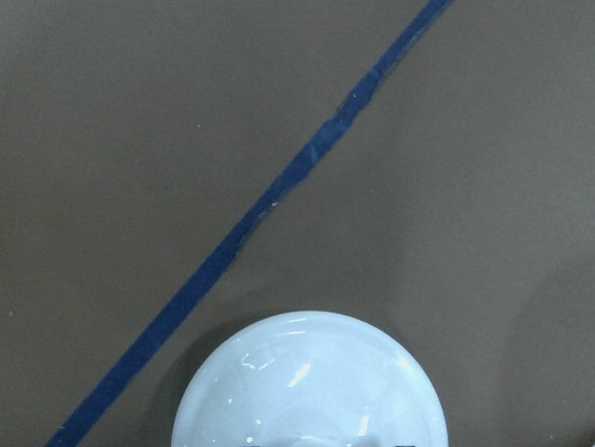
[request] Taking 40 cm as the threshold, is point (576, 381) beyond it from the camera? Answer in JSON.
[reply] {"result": false}
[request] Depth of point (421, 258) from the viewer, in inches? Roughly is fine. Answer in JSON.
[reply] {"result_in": 8}
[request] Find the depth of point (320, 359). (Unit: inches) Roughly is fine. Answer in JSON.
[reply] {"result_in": 7}
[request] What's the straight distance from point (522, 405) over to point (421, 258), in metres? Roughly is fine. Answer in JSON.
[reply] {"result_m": 0.08}
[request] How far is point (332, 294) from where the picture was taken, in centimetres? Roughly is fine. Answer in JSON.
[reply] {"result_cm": 19}
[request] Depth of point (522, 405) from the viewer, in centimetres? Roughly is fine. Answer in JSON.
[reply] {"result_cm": 20}
